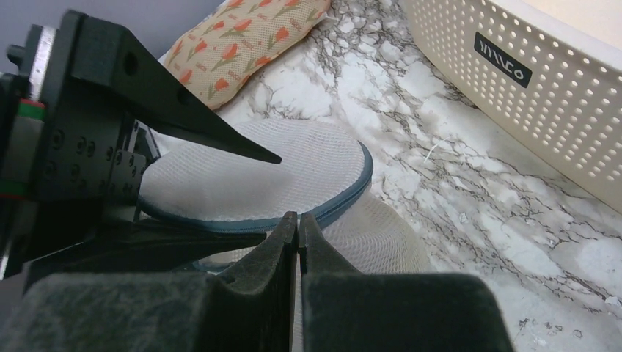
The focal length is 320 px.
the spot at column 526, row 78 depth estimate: 23.8 cm
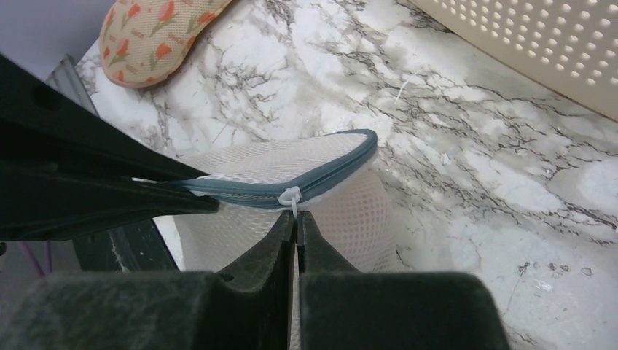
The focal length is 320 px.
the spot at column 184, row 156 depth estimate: 40.0 cm
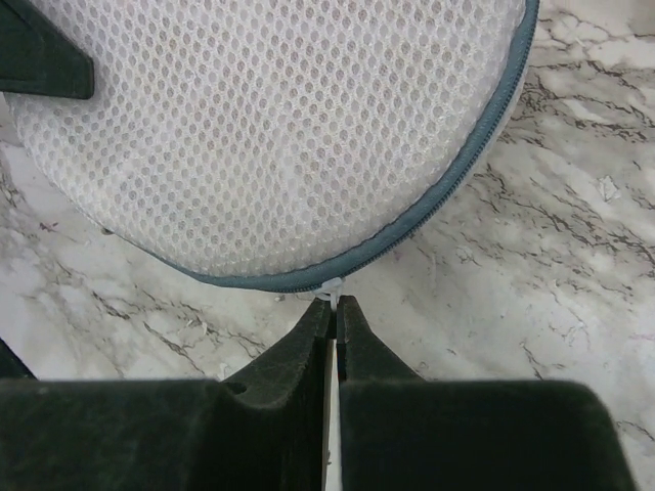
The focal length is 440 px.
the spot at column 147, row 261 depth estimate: 26.1 cm
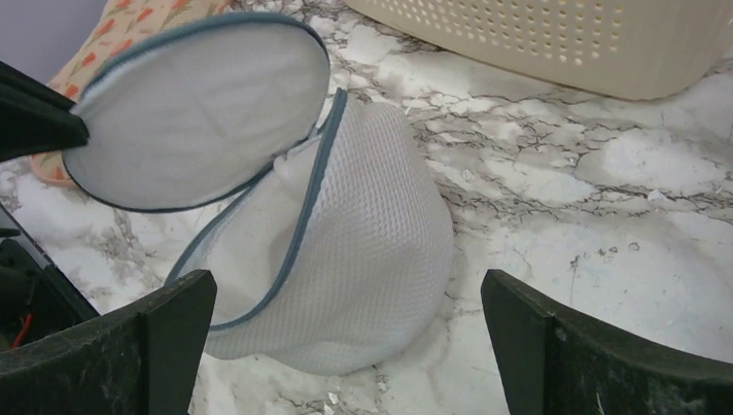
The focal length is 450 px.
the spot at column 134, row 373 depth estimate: 9.4 cm
